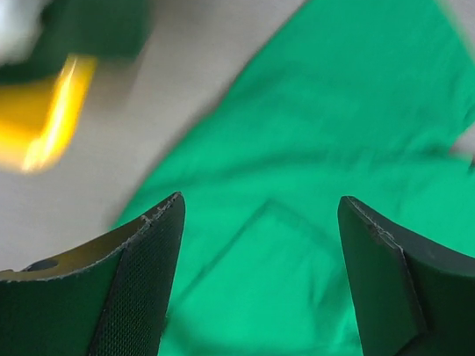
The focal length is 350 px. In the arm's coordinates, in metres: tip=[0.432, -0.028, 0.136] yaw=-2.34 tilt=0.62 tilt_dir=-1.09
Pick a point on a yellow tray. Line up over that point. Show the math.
Yellow tray: pixel (34, 116)
Where the gripper would land: (231, 137)
Error right in the image ~ -0.107 m
Error up in the image ~ 0.030 m
Image right, in the arm's axes = (cos(yaw), sin(yaw)) = (cos(-2.34), sin(-2.34)) = (-0.696, -0.718)
Image up, in the arm's axes = (-sin(yaw), cos(yaw)) = (0.718, -0.696)
Move = error right * image right + error up * image up = -0.107 * (-0.696, -0.718) + 0.030 * (0.718, -0.696) = (0.096, 0.056) m
Target = tip + move = (0.432, -0.028) + (0.096, 0.056) = (0.528, 0.028) m
Distance to move = sqrt(0.096**2 + 0.056**2) = 0.111 m
Lined up before the move (within 0.02 m)? 0.111 >= 0.02, so no
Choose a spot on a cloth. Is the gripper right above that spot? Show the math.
Cloth: pixel (97, 17)
Where the gripper would land: (231, 137)
Error right in the image ~ -0.065 m
Error up in the image ~ 0.076 m
Image right, in the arm's axes = (cos(yaw), sin(yaw)) = (cos(-2.34), sin(-2.34)) = (-0.696, -0.718)
Image up, in the arm's axes = (-sin(yaw), cos(yaw)) = (0.718, -0.696)
Move = error right * image right + error up * image up = -0.065 * (-0.696, -0.718) + 0.076 * (0.718, -0.696) = (0.100, -0.006) m
Target = tip + move = (0.432, -0.028) + (0.100, -0.006) = (0.532, -0.034) m
Distance to move = sqrt(0.100**2 + (-0.006)**2) = 0.100 m
Lined up (within 0.02 m)? 0.100 >= 0.02, so no
